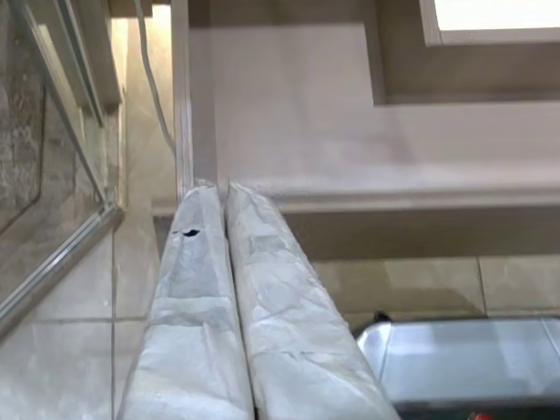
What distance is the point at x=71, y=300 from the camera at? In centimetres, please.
83.5
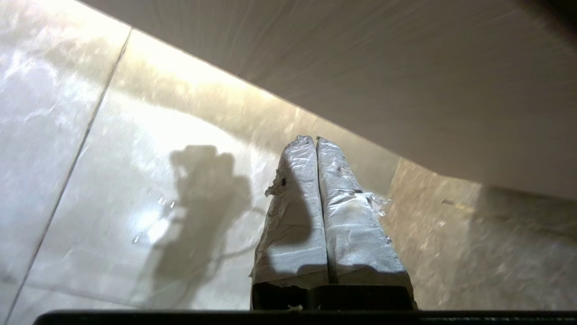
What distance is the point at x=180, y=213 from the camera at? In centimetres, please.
49.9
